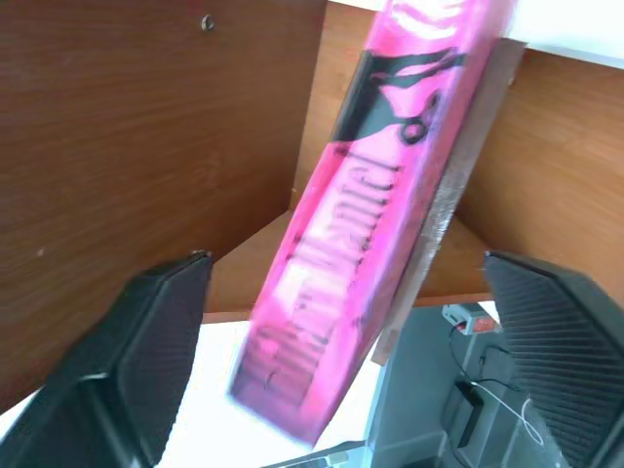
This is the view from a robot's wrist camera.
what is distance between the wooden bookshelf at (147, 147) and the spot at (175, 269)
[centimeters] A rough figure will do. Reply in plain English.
Measured in 3D, the distance from the wooden bookshelf at (147, 147) to the spot at (175, 269) is 13 cm.

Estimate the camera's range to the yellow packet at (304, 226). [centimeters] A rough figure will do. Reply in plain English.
I can't see the yellow packet here.

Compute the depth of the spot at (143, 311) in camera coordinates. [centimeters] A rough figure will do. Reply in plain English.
The spot at (143, 311) lies at roughly 7 cm from the camera.

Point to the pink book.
(375, 195)

